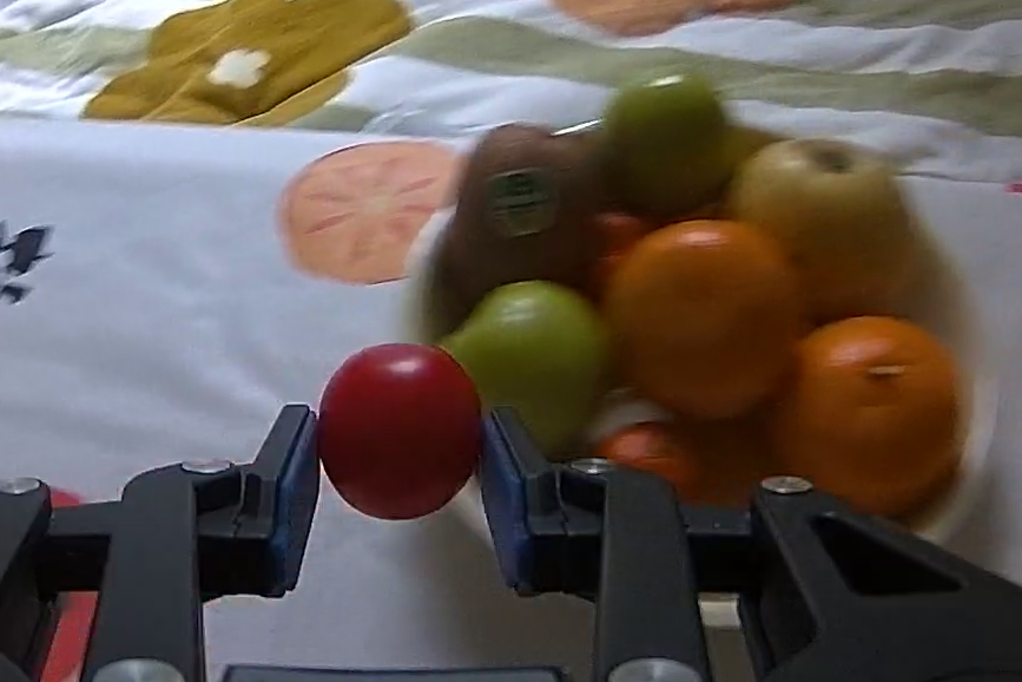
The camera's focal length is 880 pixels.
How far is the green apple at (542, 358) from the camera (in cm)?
25.8
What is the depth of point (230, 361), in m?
0.317
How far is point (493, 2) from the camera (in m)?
0.780
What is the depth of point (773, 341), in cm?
23.0
